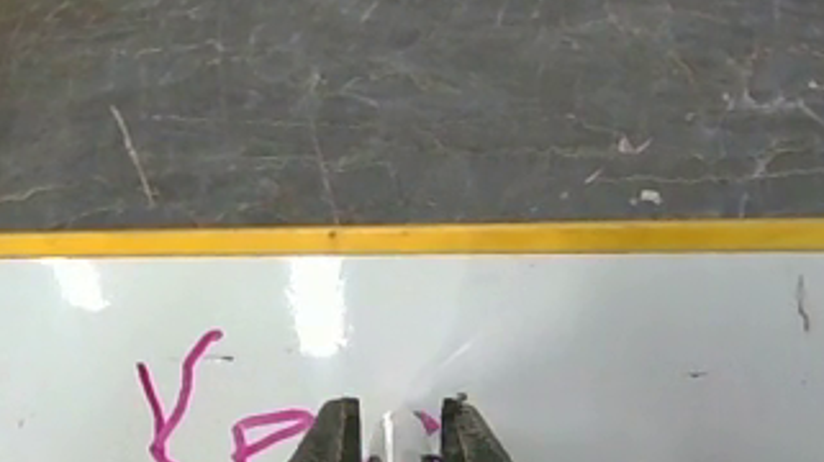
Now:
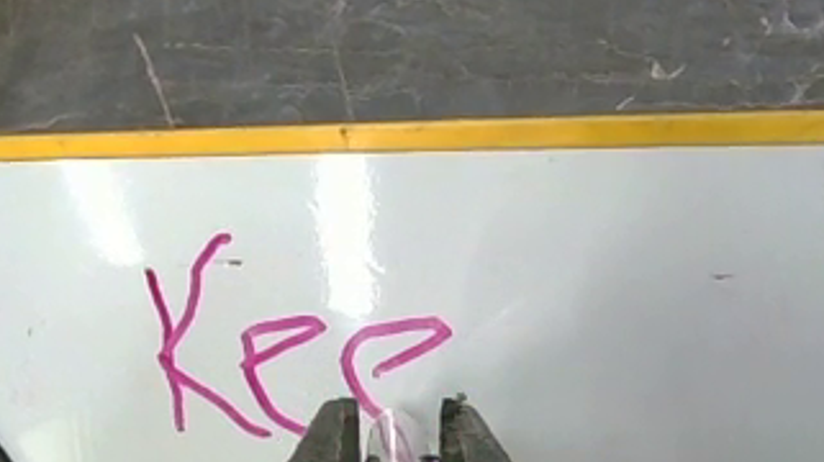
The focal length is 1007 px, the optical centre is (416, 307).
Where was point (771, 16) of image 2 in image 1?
[732, 92]
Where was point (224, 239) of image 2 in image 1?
[216, 336]
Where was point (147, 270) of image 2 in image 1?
[139, 365]
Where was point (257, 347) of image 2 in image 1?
[249, 439]
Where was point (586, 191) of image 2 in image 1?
[565, 292]
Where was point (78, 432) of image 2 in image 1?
out of view
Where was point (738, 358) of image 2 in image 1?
[712, 450]
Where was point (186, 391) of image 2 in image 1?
out of view
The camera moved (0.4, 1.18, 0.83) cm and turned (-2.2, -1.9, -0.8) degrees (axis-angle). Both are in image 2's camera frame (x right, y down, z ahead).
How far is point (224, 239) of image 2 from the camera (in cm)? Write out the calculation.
Match in image 1: (216, 336)
Lens distortion: small
Corrected for the turn = (216, 336) rotated by (2.2, 1.9, 0.8) degrees = (250, 295)
Parallax in y = 295 − 239 = 56 px
Pixels from centre = 295 − 307 = -12 px
Depth = (focal length × move down − pixels from centre × move ahead) / parallax = (1007 × 1.18 − (-12) × 0.83) / 56 = (1188.26 − (-9.96)) / 56 = 1198.22 / 56 = 21.4 cm
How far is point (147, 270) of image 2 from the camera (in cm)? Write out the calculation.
Match in image 1: (139, 365)
Lens distortion: small
Corrected for the turn = (139, 365) rotated by (2.2, 1.9, 0.8) degrees = (174, 322)
Parallax in y = 322 − 270 = 52 px
Pixels from centre = 322 − 307 = 15 px
Depth = (focal length × move down − pixels from centre × move ahead) / parallax = (1007 × 1.18 − 15 × 0.83) / 52 = (1188.26 − 12.45) / 52 = 1175.81 / 52 = 22.6 cm
